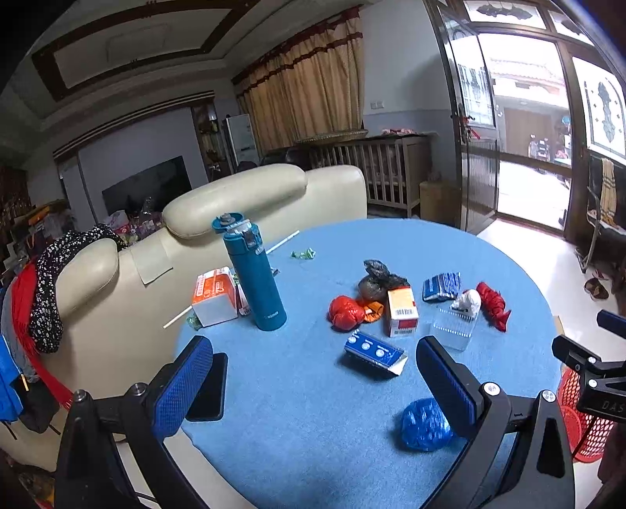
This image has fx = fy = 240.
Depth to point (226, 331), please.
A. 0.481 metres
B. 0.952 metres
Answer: A
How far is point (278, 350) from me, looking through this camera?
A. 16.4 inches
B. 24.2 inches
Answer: A
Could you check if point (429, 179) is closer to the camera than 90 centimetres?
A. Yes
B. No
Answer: B
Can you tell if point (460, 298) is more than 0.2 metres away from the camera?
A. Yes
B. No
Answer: A
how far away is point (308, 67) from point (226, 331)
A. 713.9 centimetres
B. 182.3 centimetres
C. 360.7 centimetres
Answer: C
